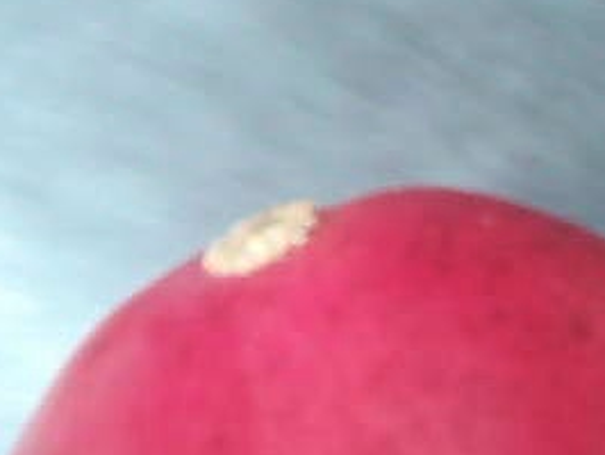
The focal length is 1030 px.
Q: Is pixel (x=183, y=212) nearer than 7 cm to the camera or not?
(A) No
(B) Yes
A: A
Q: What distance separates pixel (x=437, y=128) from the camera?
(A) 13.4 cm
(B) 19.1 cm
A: A
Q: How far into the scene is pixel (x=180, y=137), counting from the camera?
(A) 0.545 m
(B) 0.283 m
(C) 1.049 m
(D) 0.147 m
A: D
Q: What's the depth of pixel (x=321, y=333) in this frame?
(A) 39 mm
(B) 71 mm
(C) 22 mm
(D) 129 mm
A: B
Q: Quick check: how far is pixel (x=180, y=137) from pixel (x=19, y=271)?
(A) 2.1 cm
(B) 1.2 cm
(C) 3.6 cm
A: C
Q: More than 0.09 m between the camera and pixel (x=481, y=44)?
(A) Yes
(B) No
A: A
